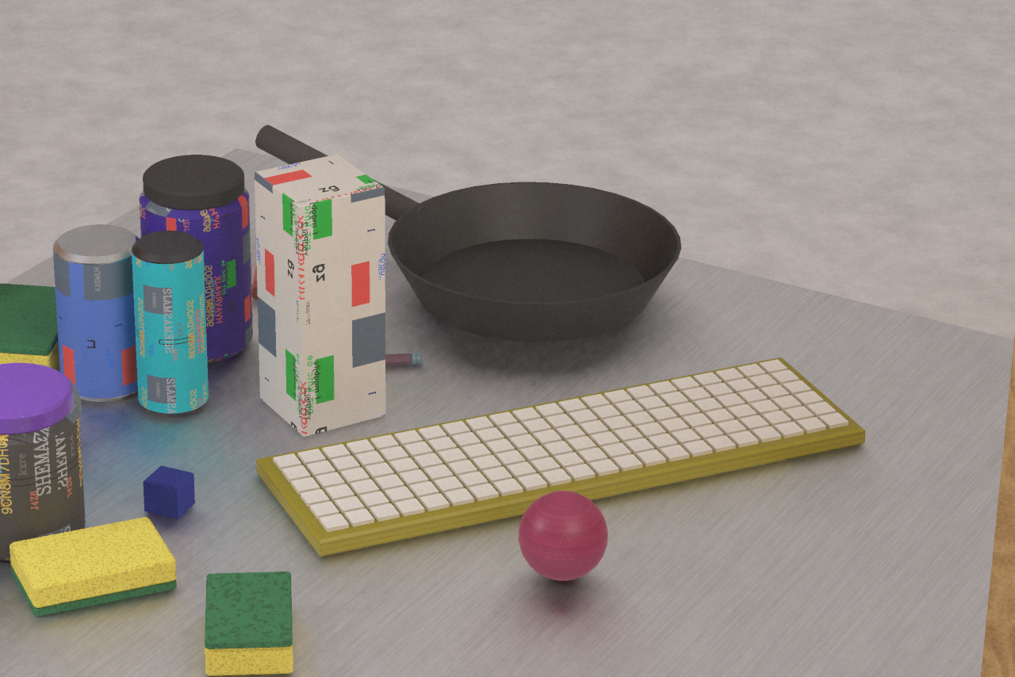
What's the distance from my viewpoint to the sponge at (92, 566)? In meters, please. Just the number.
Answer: 2.03
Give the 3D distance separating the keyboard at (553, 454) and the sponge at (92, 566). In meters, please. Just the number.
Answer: 0.36
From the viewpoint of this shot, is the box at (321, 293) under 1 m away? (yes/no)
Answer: No.
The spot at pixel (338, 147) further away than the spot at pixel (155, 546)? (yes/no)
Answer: Yes.
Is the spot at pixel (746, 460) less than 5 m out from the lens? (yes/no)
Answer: Yes.
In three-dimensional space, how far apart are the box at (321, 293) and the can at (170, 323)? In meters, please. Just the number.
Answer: 0.12
